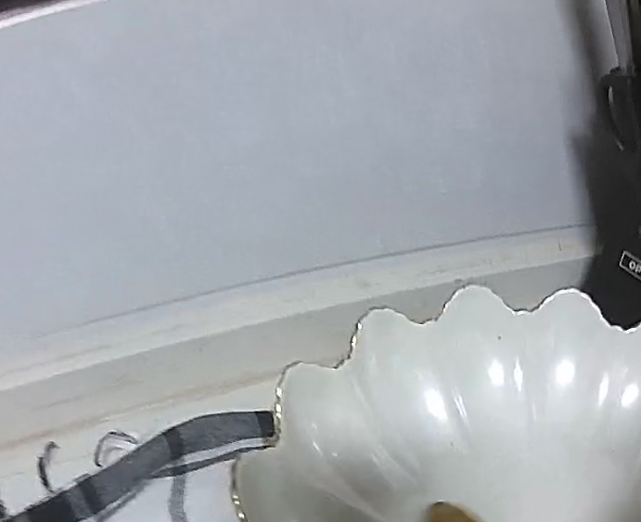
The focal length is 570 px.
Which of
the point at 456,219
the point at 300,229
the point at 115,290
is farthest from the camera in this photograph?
the point at 456,219

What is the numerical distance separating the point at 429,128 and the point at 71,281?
233mm

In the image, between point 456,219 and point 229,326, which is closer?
point 229,326

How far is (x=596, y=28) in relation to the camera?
34.7 cm

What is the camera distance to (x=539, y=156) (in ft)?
1.258

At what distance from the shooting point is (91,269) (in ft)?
1.030

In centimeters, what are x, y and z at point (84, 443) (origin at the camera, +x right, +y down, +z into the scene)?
(-14.6, 10.7, 31.7)

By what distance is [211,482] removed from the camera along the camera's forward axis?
0.937 ft

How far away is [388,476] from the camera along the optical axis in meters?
0.271

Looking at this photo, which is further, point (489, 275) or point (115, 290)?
point (489, 275)

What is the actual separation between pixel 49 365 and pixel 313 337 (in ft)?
0.551

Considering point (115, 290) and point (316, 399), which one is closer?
point (316, 399)

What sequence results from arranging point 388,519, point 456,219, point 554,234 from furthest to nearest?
point 554,234 → point 456,219 → point 388,519

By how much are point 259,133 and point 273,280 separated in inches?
3.77

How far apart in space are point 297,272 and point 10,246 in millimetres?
175

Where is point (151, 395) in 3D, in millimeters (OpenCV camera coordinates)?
(-106, 82, 341)

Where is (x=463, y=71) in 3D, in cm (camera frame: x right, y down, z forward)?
(8.7, -12.1, 33.7)

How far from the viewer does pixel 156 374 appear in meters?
0.338

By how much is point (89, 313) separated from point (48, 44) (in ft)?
0.529

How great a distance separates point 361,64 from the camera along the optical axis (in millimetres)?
316

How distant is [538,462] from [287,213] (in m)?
0.203

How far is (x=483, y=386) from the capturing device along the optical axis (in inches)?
11.95

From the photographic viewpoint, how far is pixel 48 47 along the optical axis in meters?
0.254
